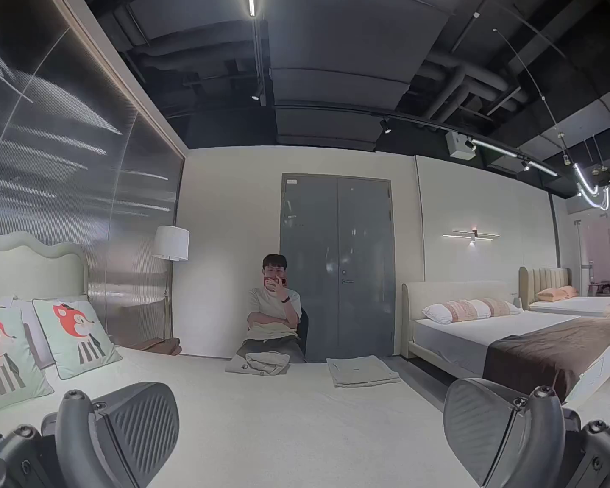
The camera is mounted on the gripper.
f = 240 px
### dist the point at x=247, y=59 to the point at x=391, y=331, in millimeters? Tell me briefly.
distance from the point at x=247, y=59 to the point at x=391, y=331 is roughly 3990 mm

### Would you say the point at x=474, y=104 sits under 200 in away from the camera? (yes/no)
yes

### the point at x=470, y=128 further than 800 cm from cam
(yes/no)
no

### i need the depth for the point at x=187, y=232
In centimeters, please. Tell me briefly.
The point at x=187, y=232 is at a depth of 217.1 cm.

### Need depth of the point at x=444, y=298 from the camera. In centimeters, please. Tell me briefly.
Measured from the camera, the point at x=444, y=298 is 263.2 cm away.

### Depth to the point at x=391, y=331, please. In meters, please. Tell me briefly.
The range from the camera to the point at x=391, y=331 is 2.791 m.

